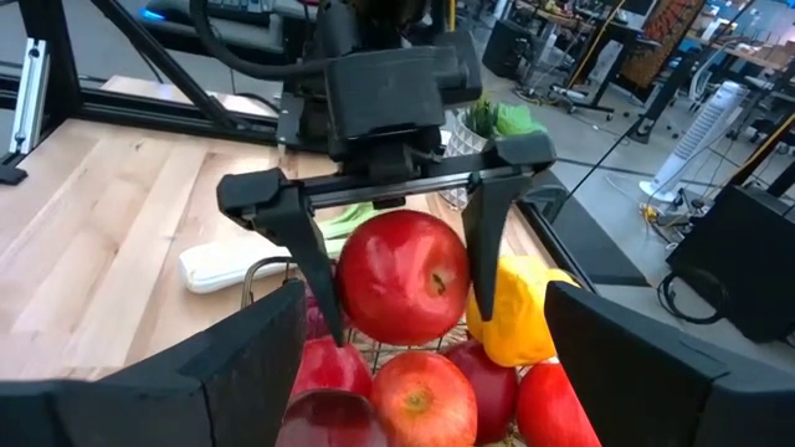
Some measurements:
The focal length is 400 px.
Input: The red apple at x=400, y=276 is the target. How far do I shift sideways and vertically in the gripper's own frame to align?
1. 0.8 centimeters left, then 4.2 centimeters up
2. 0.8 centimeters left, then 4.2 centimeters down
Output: 2. 0.8 centimeters left, then 4.2 centimeters down
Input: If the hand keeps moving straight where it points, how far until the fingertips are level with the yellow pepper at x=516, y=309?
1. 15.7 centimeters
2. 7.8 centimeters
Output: 1. 15.7 centimeters
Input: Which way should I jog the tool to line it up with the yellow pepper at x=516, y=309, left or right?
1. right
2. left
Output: 1. right
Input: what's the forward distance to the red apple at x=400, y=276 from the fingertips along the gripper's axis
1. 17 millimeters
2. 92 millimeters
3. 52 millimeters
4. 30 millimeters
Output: 2. 92 millimeters
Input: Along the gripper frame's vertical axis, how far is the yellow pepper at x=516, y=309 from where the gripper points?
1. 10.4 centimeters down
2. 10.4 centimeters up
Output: 1. 10.4 centimeters down
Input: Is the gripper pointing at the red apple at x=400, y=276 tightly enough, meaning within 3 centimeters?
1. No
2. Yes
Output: 1. No
